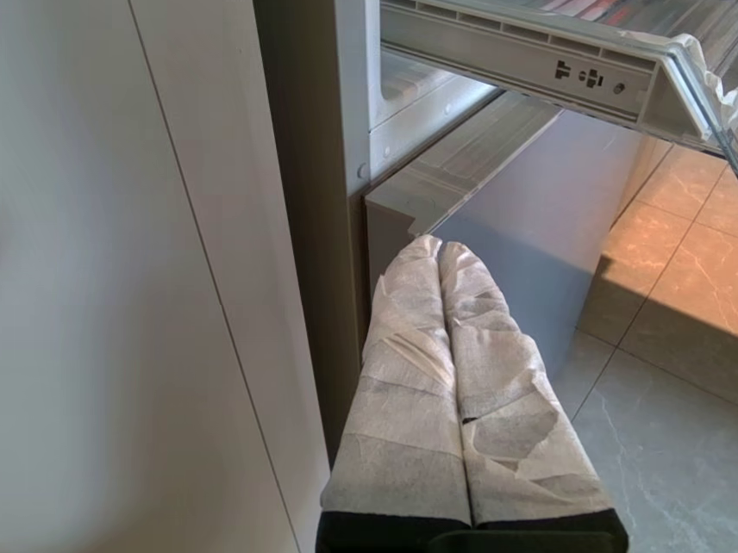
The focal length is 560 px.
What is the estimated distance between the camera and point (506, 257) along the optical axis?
19.87 inches

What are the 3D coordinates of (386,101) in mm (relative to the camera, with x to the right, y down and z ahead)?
(12, -114, 368)

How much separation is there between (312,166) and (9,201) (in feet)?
0.61

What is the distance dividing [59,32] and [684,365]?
130.0cm

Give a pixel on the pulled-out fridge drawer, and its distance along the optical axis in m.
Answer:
[698, 69], 0.281 m

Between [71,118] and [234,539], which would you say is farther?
[234,539]

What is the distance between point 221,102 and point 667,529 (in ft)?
3.43

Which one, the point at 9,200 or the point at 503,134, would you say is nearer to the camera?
the point at 9,200

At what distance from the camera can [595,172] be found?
0.67 meters

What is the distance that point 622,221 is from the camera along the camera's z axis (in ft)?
5.01

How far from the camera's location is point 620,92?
0.30 m

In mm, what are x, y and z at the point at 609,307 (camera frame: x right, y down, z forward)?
(573, 73, 1313)

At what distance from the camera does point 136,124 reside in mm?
235

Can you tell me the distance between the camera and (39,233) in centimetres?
21.8

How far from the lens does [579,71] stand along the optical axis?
30.3 cm

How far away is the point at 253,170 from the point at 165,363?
11.4 cm

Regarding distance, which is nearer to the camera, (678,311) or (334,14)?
(334,14)

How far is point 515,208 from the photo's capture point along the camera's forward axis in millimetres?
466
